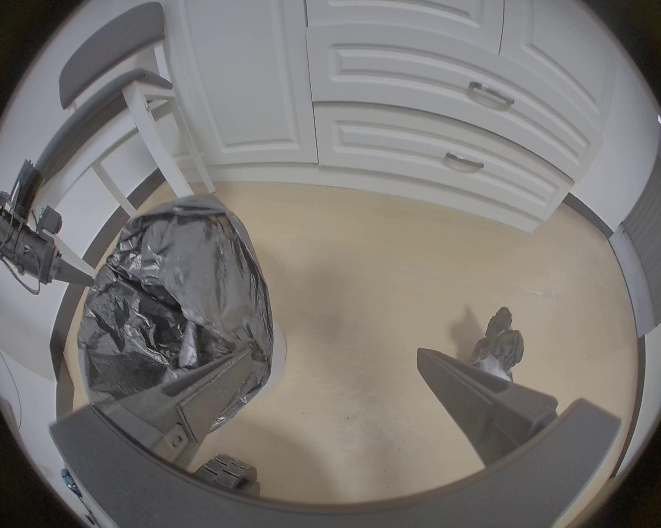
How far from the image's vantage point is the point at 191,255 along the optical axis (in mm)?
103

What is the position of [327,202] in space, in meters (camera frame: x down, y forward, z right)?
(-0.188, 0.523, -0.009)

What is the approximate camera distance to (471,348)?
0.279m

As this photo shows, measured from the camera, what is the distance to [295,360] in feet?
0.971

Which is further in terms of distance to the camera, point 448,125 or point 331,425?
point 448,125

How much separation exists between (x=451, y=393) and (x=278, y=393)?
0.304 m

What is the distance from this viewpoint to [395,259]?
0.403 metres

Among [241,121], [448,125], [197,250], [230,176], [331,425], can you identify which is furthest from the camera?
[230,176]

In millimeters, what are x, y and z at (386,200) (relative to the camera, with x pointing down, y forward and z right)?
(-198, 519, 174)

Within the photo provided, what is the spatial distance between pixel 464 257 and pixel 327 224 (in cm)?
37.3

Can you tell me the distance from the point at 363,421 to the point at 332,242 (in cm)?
37.9

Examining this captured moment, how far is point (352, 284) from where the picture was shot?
1.227 feet

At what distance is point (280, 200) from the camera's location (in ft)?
1.772

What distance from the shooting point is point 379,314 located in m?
0.335

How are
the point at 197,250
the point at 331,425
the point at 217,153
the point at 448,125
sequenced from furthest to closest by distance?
the point at 217,153 → the point at 448,125 → the point at 331,425 → the point at 197,250

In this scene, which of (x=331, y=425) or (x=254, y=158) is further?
(x=254, y=158)

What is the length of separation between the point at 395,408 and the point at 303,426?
157 mm

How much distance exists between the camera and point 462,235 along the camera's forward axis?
43.4 cm

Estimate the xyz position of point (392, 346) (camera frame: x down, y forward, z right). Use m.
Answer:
(0.151, 0.300, 0.115)

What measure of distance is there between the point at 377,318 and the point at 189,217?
1.076 feet

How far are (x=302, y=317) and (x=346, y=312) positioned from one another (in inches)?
3.47

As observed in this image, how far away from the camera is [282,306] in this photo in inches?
13.93
